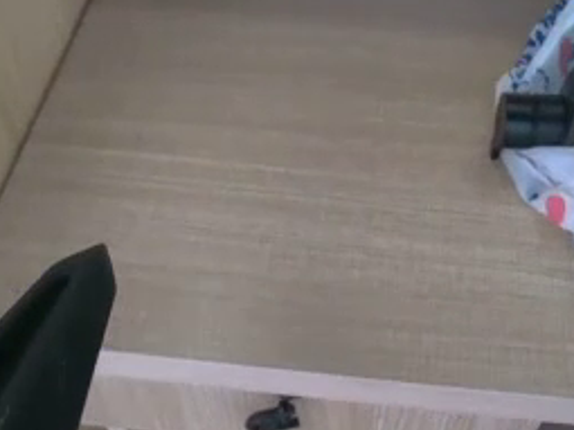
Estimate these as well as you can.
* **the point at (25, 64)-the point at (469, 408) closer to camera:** point at (469, 408)
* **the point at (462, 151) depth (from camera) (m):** 0.426
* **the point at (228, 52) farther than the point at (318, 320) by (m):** 0.127
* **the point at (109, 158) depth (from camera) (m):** 0.424
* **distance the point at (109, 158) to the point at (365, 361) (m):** 0.186
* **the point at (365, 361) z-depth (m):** 0.341
